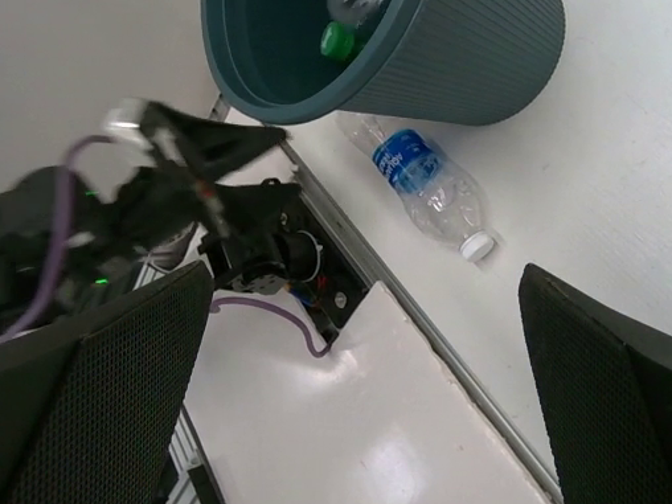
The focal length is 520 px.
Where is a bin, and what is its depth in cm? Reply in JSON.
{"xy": [463, 48], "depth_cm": 34.2}
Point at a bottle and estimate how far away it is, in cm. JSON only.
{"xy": [437, 191], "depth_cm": 53.2}
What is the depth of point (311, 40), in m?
0.461
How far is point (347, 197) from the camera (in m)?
0.644
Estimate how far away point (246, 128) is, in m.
0.458
